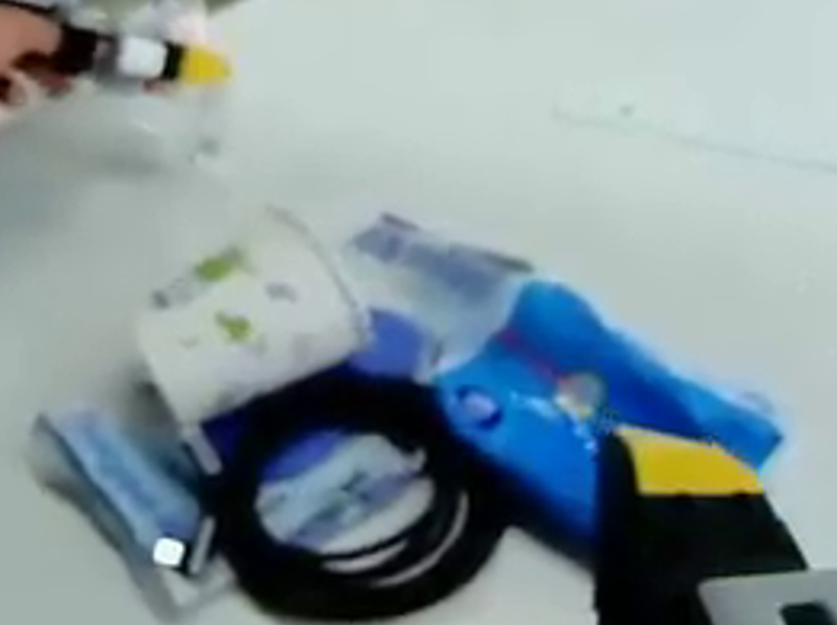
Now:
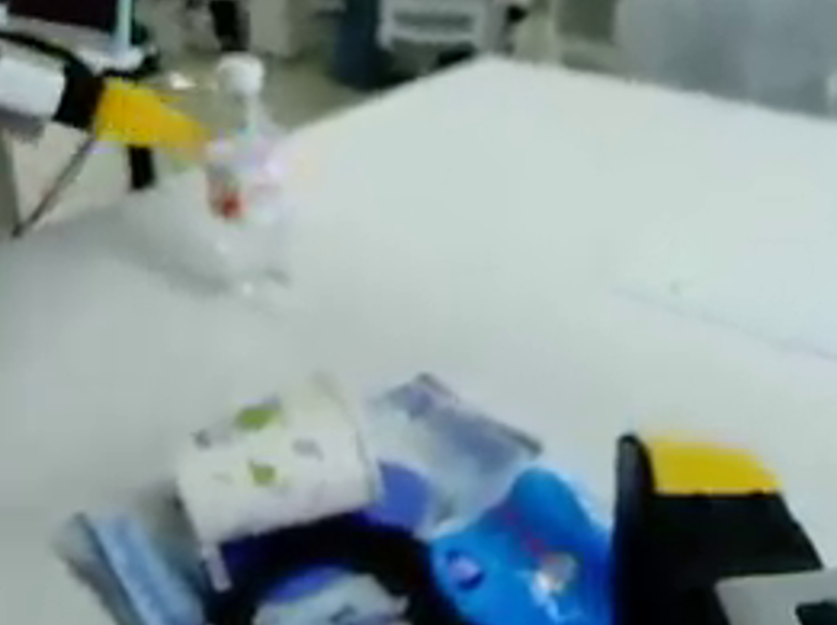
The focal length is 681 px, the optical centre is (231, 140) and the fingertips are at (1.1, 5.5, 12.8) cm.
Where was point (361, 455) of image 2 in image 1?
[341, 292]
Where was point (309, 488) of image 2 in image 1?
[290, 342]
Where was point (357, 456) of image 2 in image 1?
[337, 295]
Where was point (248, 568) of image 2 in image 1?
[239, 446]
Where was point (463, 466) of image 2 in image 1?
[450, 301]
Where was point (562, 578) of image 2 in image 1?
[588, 400]
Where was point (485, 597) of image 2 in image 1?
[508, 434]
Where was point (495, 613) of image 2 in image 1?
[523, 450]
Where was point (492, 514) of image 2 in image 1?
[496, 341]
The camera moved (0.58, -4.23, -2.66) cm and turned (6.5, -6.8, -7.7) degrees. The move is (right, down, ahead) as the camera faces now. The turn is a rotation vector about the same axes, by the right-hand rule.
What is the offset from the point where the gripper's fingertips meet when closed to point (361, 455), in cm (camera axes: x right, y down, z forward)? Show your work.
Match in image 1: (341, 292)
Lens distortion: too large to triangulate
Depth ≈ 26.5 cm
Right of the camera ≈ 5.6 cm
Down from the camera ≈ 13.5 cm
Offset = (right, down, depth) − fingertips = (5.6, 13.5, 26.5) − (1.1, 5.5, 12.8) = (4.5, 8.0, 13.7) cm
Between the fingers? no
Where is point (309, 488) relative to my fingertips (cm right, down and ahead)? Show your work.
Match in image 1: (290, 342)
Lens distortion: too large to triangulate
Depth ≈ 26.1 cm
Right of the camera ≈ 3.3 cm
Down from the camera ≈ 14.8 cm
Offset = (right, down, depth) − fingertips = (3.3, 14.8, 26.1) − (1.1, 5.5, 12.8) = (2.2, 9.3, 13.3) cm
Between the fingers? no
